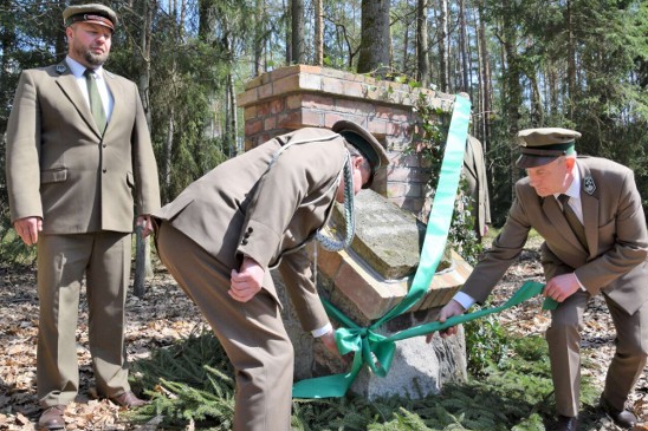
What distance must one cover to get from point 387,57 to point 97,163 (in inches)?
173

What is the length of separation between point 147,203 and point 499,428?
2.22 m

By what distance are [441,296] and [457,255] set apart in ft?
1.51

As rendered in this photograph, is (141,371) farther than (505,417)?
Yes

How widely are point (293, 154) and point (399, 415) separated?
1.37 metres

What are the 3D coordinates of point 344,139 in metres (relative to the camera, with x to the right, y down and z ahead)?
(0.09, -0.31, 2.38)

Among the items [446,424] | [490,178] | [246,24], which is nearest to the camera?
[446,424]

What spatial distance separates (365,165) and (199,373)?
167 cm

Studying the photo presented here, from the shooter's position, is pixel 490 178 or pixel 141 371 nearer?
pixel 141 371

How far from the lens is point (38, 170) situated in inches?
120

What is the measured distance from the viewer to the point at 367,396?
9.49ft

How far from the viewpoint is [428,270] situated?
2.92m

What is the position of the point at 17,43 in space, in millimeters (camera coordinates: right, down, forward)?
(-5015, -2824, 9580)

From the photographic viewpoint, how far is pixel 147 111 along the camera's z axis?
6.92 metres

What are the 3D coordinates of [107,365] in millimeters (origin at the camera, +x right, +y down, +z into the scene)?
(-1194, 827, 3220)

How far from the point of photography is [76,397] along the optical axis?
10.8 ft

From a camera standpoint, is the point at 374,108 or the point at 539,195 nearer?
the point at 539,195

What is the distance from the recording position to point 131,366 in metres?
3.65

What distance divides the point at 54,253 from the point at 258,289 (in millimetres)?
1661

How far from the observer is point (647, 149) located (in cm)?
1146

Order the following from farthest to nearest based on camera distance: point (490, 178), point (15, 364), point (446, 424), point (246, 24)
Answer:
point (490, 178)
point (246, 24)
point (15, 364)
point (446, 424)

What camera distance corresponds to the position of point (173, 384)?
3087 millimetres

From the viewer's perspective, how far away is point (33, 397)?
3.34m
